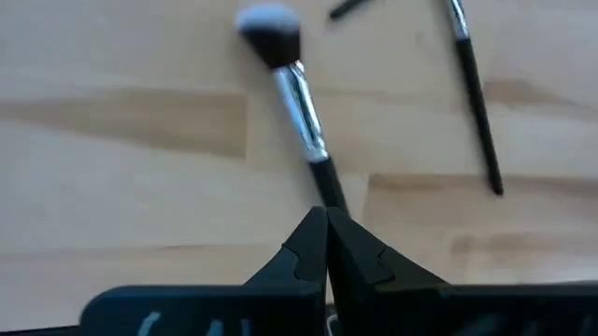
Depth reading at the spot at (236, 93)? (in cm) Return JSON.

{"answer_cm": 13.3}

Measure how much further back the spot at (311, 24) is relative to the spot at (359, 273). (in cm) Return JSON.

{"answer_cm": 6.2}

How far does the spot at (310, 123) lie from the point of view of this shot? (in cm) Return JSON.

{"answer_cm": 13.8}

